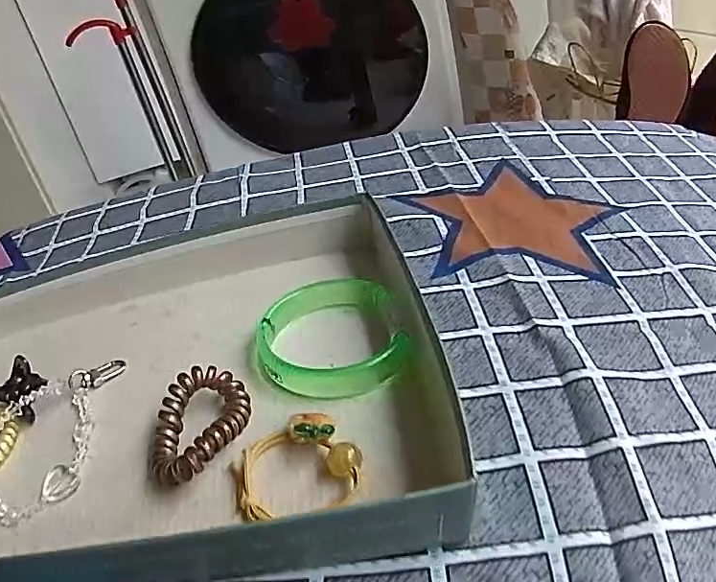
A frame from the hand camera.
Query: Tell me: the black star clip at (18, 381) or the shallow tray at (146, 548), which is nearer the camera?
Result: the shallow tray
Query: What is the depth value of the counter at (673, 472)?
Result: 8.1 inches
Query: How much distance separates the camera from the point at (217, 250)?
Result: 13.6 inches
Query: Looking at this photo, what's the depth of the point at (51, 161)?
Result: 41.8 inches
